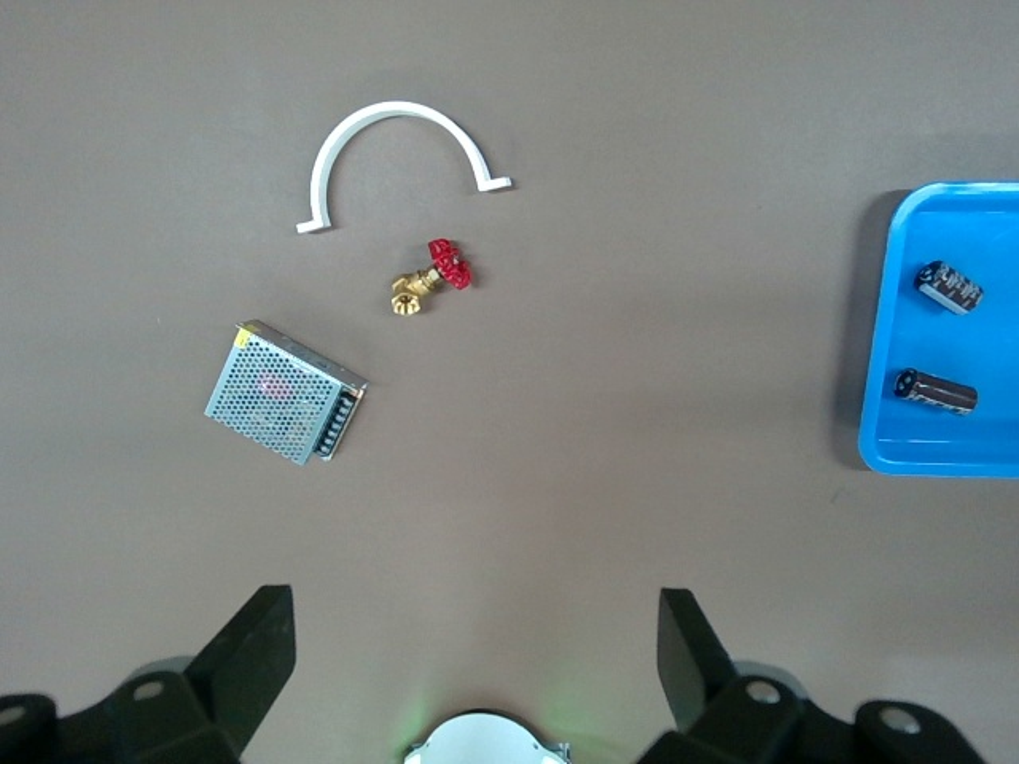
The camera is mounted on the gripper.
Q: I need the image direction: is the white curved bracket near <370, 115> up or down from the perforated metal box near <284, 397> in this shot?
(a) down
(b) up
A: (b) up
Q: In camera terms, the target is the shallow bright-blue plastic tray near <960, 223>: what left/right, up/down and forward/back move should the white curved bracket near <370, 115> make to get there?
(a) right 525 millimeters / up 93 millimeters / forward 5 millimeters
(b) left 525 millimeters / down 93 millimeters / forward 5 millimeters
(c) left 525 millimeters / up 93 millimeters / forward 5 millimeters
(d) right 525 millimeters / down 93 millimeters / forward 5 millimeters
A: (d) right 525 millimeters / down 93 millimeters / forward 5 millimeters
Q: To end up at the dark electrolytic capacitor near <914, 385>, should the perforated metal box near <284, 397> be nudged left or right?
(a) left
(b) right
A: (b) right
Q: In terms of width, is the perforated metal box near <284, 397> larger than 310 millimeters?
(a) No
(b) Yes
A: (a) No
Q: In this image, would the shallow bright-blue plastic tray near <960, 223> be right or left of the red valve near <454, 269>?
(a) right
(b) left
A: (a) right
Q: Does the shallow bright-blue plastic tray near <960, 223> need to move down or up in the image so that it reaches the dark electrolytic capacitor near <914, 385>?
(a) up
(b) down
A: (b) down
Q: Vertically in the frame, which direction is the dark electrolytic capacitor near <914, 385> from the red valve near <454, 269>: down or up?
(a) down
(b) up
A: (a) down
